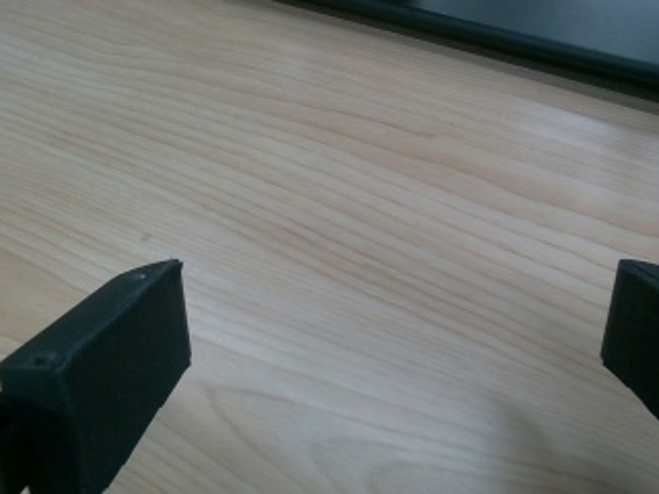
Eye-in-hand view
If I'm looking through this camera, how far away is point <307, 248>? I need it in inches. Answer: Roughly 5.8 in.
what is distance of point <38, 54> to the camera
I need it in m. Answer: Roughly 0.220 m.
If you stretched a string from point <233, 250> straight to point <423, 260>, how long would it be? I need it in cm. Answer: Roughly 6.1 cm.
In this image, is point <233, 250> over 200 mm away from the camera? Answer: No.
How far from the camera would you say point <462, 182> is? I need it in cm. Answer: Roughly 16.6 cm.
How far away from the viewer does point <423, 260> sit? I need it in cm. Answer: Roughly 14.3 cm.
